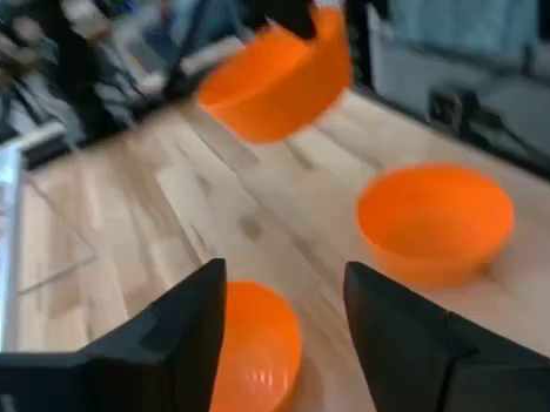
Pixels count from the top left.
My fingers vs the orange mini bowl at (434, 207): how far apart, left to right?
0.160 meters to the right

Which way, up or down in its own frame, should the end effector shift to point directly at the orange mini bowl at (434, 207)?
down

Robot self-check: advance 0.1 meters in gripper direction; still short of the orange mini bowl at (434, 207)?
yes

